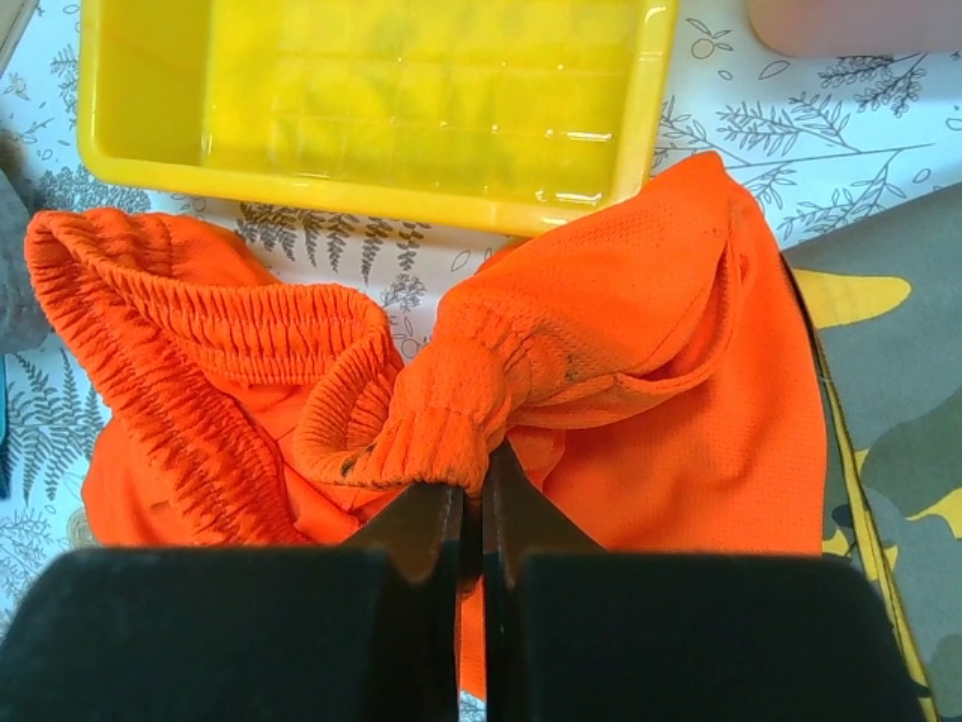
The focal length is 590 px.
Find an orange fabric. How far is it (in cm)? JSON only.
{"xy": [633, 345], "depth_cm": 15.7}
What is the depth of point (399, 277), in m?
0.290
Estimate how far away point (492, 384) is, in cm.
12.0
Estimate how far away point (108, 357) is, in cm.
21.9
